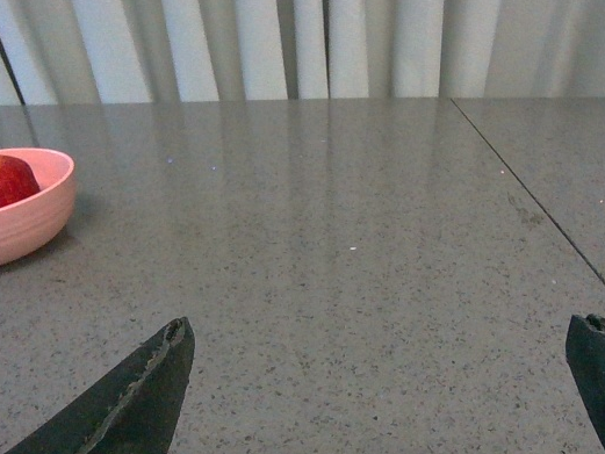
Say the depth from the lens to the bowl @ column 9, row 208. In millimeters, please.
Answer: about 315mm
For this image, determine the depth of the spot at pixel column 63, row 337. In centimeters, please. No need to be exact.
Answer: about 29cm
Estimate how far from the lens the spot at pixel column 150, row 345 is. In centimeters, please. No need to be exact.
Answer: about 9cm
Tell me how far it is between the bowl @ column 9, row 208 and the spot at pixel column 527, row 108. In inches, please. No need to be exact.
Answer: about 25in
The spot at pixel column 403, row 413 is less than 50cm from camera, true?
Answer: yes
